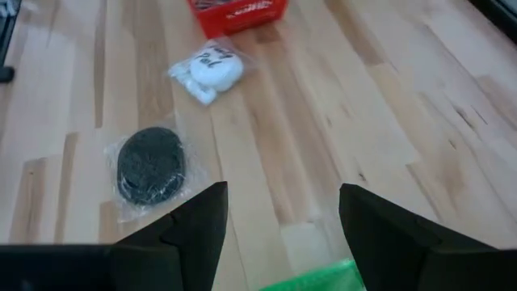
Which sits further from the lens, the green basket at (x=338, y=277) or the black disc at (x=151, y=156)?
The black disc lies farther out.
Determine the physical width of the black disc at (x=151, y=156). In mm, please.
About 74 mm, judging by the image.
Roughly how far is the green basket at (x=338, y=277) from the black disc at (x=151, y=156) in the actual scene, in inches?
It comes to 8.8 in.
